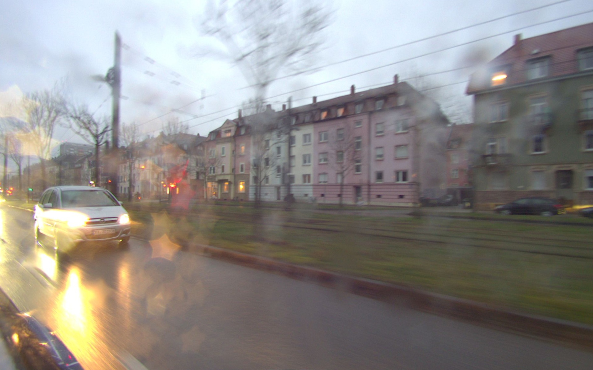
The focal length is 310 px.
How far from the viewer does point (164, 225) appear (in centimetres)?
1203

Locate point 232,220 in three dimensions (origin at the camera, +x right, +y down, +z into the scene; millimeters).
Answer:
(-2803, 1691, 14600)

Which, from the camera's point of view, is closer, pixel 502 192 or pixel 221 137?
pixel 502 192

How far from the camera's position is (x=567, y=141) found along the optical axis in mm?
27818

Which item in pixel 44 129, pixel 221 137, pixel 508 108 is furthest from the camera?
pixel 221 137

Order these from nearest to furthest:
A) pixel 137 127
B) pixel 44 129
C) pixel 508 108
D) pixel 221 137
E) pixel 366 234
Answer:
1. pixel 366 234
2. pixel 44 129
3. pixel 508 108
4. pixel 137 127
5. pixel 221 137

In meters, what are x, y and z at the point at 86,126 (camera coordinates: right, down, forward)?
(-10.49, -2.86, 15.77)

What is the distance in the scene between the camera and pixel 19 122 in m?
24.0

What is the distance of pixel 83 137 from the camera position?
16387 millimetres

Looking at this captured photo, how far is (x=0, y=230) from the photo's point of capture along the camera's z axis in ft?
39.0

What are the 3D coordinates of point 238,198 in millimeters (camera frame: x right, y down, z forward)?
(-10112, 2734, 58706)

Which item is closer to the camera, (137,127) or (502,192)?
(502,192)

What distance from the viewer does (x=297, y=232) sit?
9802 mm

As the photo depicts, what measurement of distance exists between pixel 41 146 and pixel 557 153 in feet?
147

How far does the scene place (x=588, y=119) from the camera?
26.2m

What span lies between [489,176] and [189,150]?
105 ft

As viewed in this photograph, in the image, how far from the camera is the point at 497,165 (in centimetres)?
3055

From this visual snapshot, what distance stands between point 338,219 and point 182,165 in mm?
70837

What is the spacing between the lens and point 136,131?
42.1 meters

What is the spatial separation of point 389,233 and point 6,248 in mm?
10657

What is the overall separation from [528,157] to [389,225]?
84.4 feet

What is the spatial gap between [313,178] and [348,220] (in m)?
32.2
